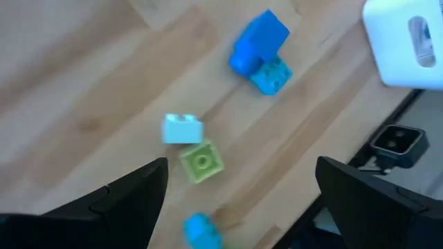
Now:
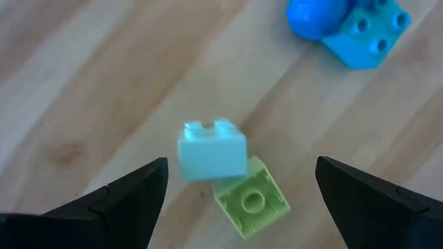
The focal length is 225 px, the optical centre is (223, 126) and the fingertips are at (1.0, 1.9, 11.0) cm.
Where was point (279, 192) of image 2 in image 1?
[219, 158]
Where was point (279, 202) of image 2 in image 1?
[218, 163]
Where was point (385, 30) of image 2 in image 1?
[278, 77]
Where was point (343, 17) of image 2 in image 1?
[259, 67]
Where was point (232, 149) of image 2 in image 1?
[194, 127]
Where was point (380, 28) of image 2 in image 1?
[276, 75]
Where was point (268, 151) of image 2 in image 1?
[215, 136]
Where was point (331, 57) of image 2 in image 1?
[254, 86]
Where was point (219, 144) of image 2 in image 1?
[188, 124]
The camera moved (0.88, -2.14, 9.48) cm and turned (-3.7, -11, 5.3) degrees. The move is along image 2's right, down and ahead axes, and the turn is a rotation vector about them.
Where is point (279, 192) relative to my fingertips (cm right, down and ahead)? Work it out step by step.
In image 1: (219, 158)
Lens distortion: small
With the camera's turn undone = (219, 158) rotated by (3.7, 11, -5.3) degrees = (265, 142)
Shift in y = 142 - 192 = -50 px
Pixels from centre = 142 - 126 = 16 px
Depth = (focal length · move down - pixels from centre · move ahead) / shift = (225 · (-2.14) - 16 · 9.48) / (-50) = (-481.5 - 151.68) / (-50) = -633.18 / (-50) = 12.7 cm
Right of the camera = (x - centre x) · depth / focal length = (279 - 223) · 12.7 / 225 = 3.2 cm
Down from the camera = (y - centre y) · depth / focal length = (192 - 126) · 12.7 / 225 = 3.7 cm
From the fingertips = (right, down, depth) - fingertips = (3.2, 3.7, 12.7) - (1.0, 1.9, 11.0) = (2.2, 1.8, 1.7) cm
Between the fingers? no
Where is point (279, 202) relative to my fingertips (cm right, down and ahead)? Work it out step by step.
In image 1: (218, 163)
Lens distortion: small
With the camera's turn undone = (218, 163) rotated by (3.7, 11, -5.3) degrees = (264, 147)
Shift in y = 147 - 202 = -55 px
Pixels from centre = 147 - 126 = 21 px
Depth = (focal length · move down - pixels from centre · move ahead) / shift = (225 · (-2.14) - 21 · 9.48) / (-55) = (-481.5 - 199.08) / (-55) = -680.58 / (-55) = 12.4 cm
Right of the camera = (x - centre x) · depth / focal length = (279 - 223) · 12.4 / 225 = 3.1 cm
Down from the camera = (y - centre y) · depth / focal length = (202 - 126) · 12.4 / 225 = 4.2 cm
From the fingertips = (right, down, depth) - fingertips = (3.1, 4.2, 12.4) - (1.0, 1.9, 11.0) = (2.1, 2.3, 1.4) cm
Between the fingers? no
